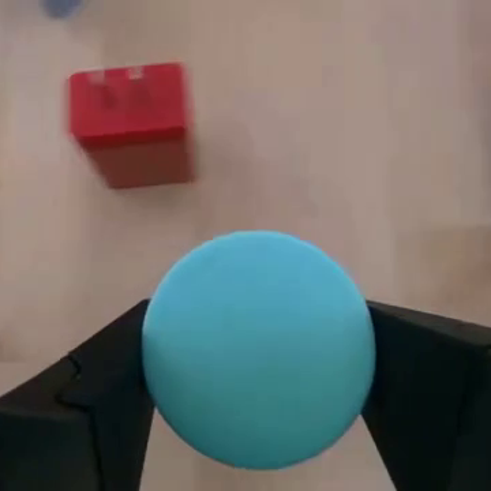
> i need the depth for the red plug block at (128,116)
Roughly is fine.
approximately 6 in
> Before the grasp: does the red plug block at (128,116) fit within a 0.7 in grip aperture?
no
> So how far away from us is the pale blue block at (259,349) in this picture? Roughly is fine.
approximately 3 in
